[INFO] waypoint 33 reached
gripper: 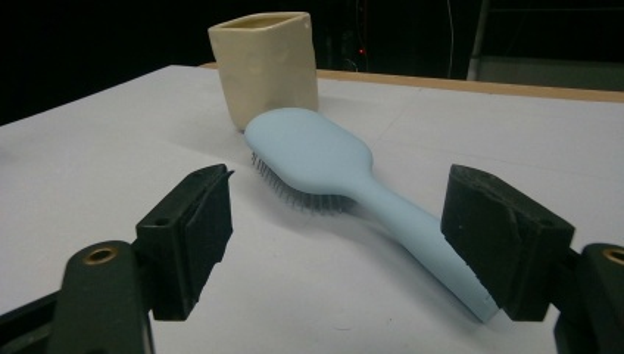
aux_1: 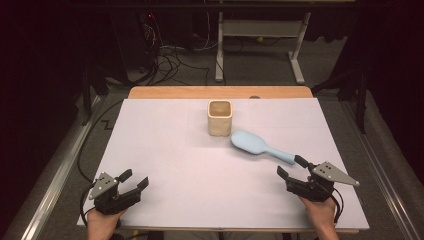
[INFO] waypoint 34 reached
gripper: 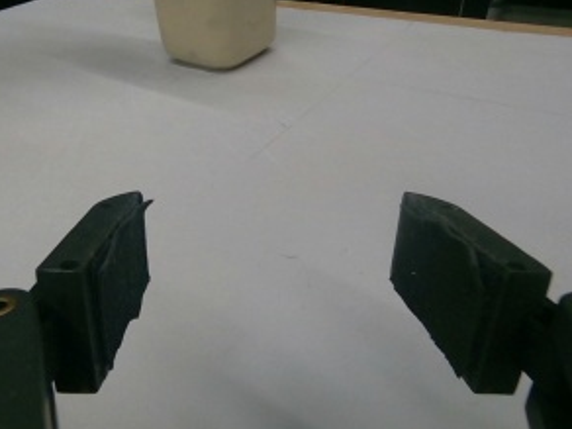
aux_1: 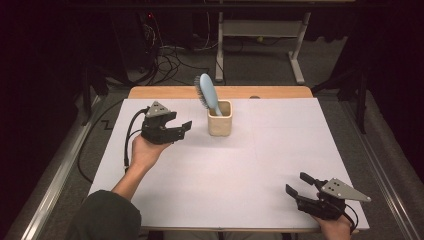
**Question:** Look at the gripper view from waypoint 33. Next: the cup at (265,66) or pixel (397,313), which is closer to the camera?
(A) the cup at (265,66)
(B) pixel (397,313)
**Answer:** (B)

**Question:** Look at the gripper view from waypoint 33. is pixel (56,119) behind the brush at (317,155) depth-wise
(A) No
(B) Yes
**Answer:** (B)

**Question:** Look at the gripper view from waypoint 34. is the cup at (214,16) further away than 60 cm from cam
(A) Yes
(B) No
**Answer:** (B)

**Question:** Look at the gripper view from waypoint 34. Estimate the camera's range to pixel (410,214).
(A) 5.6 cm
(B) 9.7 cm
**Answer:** (B)

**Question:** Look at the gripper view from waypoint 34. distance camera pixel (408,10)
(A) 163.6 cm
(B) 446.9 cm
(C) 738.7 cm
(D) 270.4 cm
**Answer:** (A)

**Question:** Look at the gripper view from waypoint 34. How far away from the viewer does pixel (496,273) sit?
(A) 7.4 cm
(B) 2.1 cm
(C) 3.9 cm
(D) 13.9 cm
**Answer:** (A)

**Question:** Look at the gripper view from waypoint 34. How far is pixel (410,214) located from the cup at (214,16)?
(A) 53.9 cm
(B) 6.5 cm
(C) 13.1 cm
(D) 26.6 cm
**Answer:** (D)

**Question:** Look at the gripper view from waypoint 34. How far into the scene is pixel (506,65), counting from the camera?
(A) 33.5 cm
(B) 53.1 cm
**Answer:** (A)

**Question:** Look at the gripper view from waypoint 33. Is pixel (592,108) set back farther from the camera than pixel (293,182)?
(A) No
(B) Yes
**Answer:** (B)

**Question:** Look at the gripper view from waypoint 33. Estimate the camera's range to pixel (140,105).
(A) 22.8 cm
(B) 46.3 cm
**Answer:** (B)

